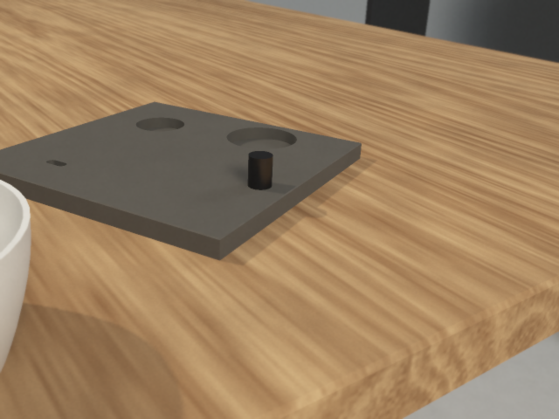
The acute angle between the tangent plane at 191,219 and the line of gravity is 90 deg.
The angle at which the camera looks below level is 24 deg.
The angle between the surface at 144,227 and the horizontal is 90 deg.
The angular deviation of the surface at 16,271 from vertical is 8 deg.
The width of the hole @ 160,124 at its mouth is 1 in.
